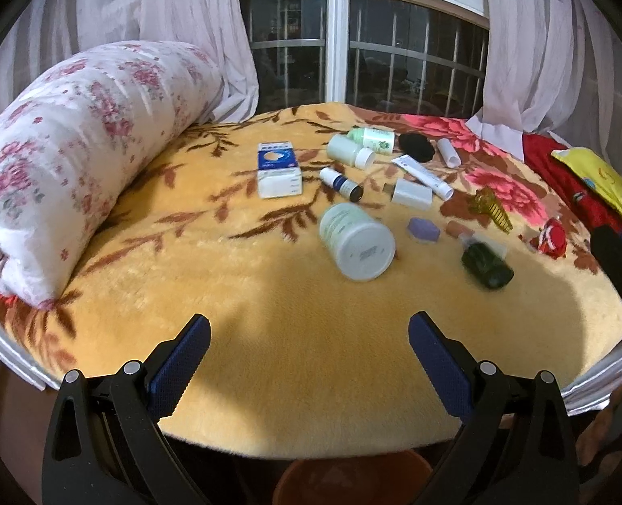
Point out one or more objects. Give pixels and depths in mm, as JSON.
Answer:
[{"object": "blanket", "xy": [292, 349], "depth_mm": 146}]

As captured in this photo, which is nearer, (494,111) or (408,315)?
(408,315)

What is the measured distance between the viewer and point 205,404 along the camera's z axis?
0.123 m

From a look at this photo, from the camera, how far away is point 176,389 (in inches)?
2.80

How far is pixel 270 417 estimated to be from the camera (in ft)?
0.400

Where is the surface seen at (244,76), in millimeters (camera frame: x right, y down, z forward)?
(-175, -461, 515)

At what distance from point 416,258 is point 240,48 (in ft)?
2.062

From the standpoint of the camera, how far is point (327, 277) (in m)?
0.193

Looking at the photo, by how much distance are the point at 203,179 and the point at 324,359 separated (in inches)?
11.75

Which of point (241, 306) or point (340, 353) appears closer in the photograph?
point (340, 353)

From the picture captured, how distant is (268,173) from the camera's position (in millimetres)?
275

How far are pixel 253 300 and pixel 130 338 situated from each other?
0.099 m

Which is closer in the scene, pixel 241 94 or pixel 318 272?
pixel 318 272

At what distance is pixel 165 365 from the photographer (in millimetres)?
69

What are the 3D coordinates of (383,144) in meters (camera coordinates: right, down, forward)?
(0.129, -0.192, 0.400)

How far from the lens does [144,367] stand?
6.5cm

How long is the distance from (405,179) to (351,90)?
53.5 centimetres

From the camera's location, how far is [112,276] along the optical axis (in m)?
0.173
